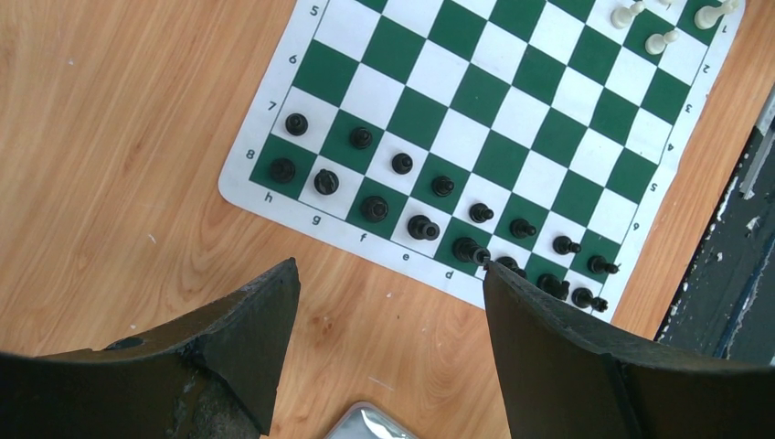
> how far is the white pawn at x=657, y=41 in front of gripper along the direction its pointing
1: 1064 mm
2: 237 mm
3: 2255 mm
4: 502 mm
2
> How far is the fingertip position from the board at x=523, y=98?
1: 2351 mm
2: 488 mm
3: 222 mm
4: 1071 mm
3
